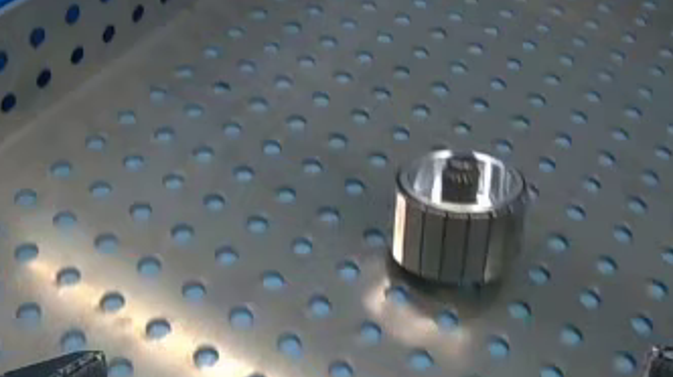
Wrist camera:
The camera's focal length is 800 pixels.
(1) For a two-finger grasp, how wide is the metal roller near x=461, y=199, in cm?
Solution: ~3.6 centimetres
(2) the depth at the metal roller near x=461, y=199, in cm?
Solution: ~23.0 centimetres
